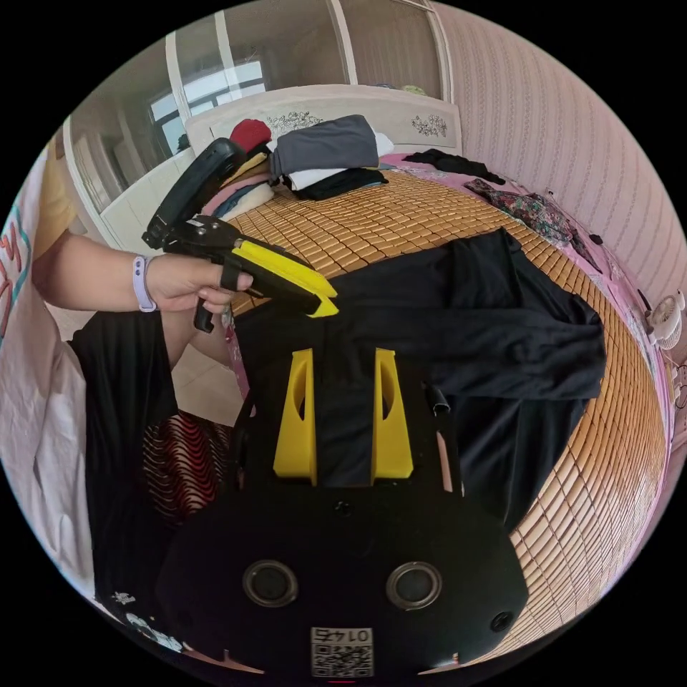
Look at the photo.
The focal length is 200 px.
What is the depth value of the point at (347, 401)?
A: 44.3cm
B: 21.3cm
Answer:
B
Estimate the camera's range to the point at (231, 508).
A: 1.9cm
B: 18.1cm
C: 4.1cm
D: 8.6cm
Answer:
C
Compare the depth of the point at (362, 182) and the point at (306, 320); which is closer to the camera?
A: the point at (306, 320)
B: the point at (362, 182)
Answer:
A
Report the depth value at the point at (454, 313).
A: 14.6cm
B: 25.5cm
C: 8.4cm
Answer:
B
How far is the point at (434, 262) from me, looking through this camera?
A: 31.3cm
B: 4.4cm
C: 16.3cm
D: 8.5cm
Answer:
A
camera to the point at (397, 320) distance pls
A: 40.6cm
B: 26.1cm
Answer:
B
